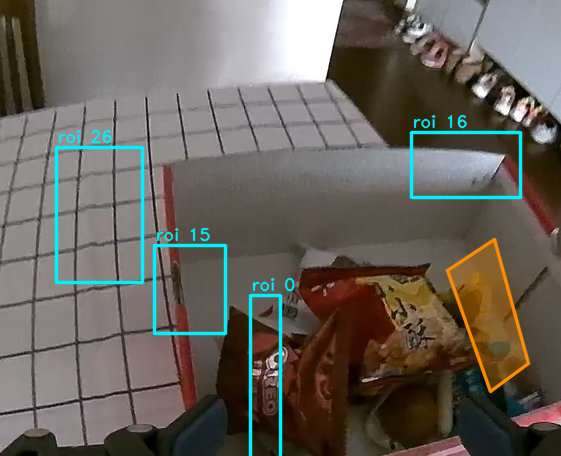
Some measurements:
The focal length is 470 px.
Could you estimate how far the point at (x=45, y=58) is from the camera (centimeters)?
104.9 cm
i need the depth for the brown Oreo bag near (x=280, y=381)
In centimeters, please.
24.3 cm
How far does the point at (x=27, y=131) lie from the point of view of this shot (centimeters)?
50.2 cm
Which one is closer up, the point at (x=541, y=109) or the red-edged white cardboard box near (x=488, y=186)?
the red-edged white cardboard box near (x=488, y=186)
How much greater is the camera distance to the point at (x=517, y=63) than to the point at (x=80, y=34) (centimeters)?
98.6 cm
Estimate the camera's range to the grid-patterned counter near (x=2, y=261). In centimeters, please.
37.8 cm
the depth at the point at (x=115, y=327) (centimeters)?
34.8 cm
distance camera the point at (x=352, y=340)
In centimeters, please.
28.5 cm
